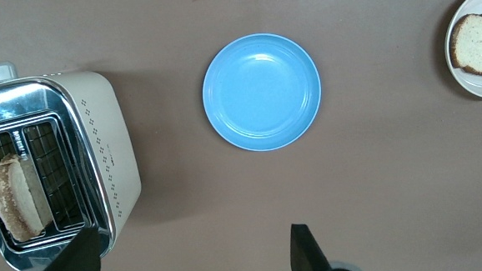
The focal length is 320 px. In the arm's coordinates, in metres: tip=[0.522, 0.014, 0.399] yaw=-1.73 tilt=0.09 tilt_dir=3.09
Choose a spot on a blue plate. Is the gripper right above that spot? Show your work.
Blue plate: pixel (262, 82)
Where the gripper would land: (209, 106)
Error right in the image ≈ 0.091 m
Error up in the image ≈ 0.038 m
Image right, in the arm's axes = (cos(yaw), sin(yaw)) = (cos(-1.73), sin(-1.73)) = (-0.159, -0.987)
Image up, in the arm's axes = (-sin(yaw), cos(yaw)) = (0.987, -0.159)
Move = error right × image right + error up × image up = 0.091 × (-0.159, -0.987) + 0.038 × (0.987, -0.159) = (0.023, -0.096) m
New position = tip + move = (0.522, 0.014) + (0.023, -0.096) = (0.545, -0.082) m
Distance to move = √(0.023² + (-0.096)²) = 0.099 m
Lined up (within 0.02 m)? 0.099 ≥ 0.02, so no
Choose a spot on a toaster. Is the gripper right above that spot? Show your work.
Toaster: pixel (60, 119)
Where the gripper would land: (209, 106)
Error right in the image ≈ -0.175 m
Error up in the image ≈ 0.016 m, ignoring height (the point only appears below the landing spot because of the viewpoint)
Image right, in the arm's axes = (cos(yaw), sin(yaw)) = (cos(-1.73), sin(-1.73)) = (-0.159, -0.987)
Image up, in the arm's axes = (-sin(yaw), cos(yaw)) = (0.987, -0.159)
Move = error right × image right + error up × image up = -0.175 × (-0.159, -0.987) + 0.016 × (0.987, -0.159) = (0.044, 0.170) m
New position = tip + move = (0.522, 0.014) + (0.044, 0.170) = (0.566, 0.184) m
Distance to move = √(0.044² + 0.170²) = 0.176 m
Lined up (within 0.02 m)? 0.176 ≥ 0.02, so no
